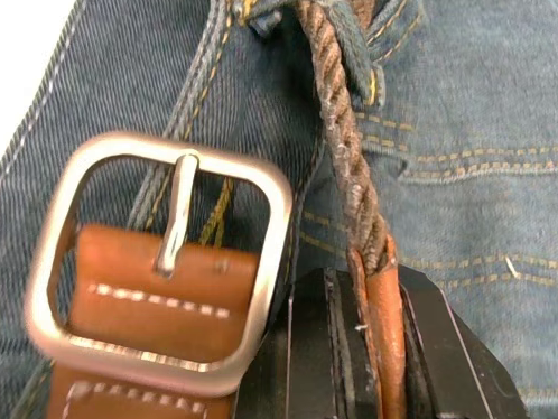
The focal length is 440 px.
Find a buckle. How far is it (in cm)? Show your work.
Position in the image: (150, 369)
Edge pixels: (130, 378), (183, 144)
Apparent span = √((183 − 130)² + (378 − 144)²) = 240 px
Actual span ≈ 4.3 cm
Distance = focal length × actual span / apparent span = 440 × 4.3 / 240 = 7.9 cm
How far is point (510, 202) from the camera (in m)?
0.120
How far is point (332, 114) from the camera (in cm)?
7.3
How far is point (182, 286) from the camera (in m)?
0.079
